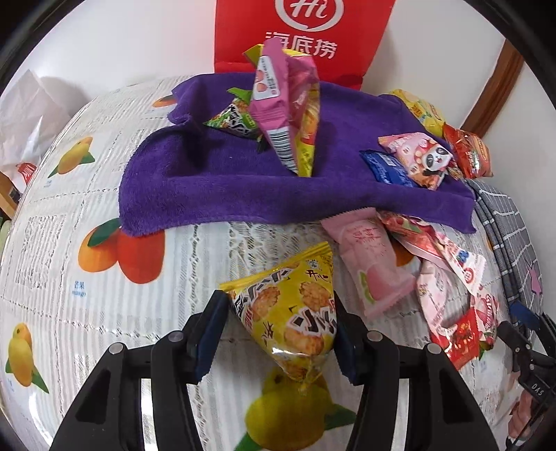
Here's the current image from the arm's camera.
Between the tall pink packet near (278, 104) and the dark blue packet near (386, 167), which is further from where the shot was taken? Tell me briefly.
Looks like the dark blue packet.
Work out which of pixel (198, 417) and the pale pink peach packet near (375, 263) is closer to the camera. Answer in a sentence.
That's pixel (198, 417).
How far away does pixel (302, 348) sit from the point where this was shot? Tell me briefly.
Approximately 76 mm.
please estimate depth for the purple towel near (215, 180)
Tell me briefly.
123 mm, roughly.
Pick the nearer of the yellow rice-cracker packet near (290, 312) and the panda-print packet near (420, 159). Answer in a sentence.
The yellow rice-cracker packet is closer to the camera.
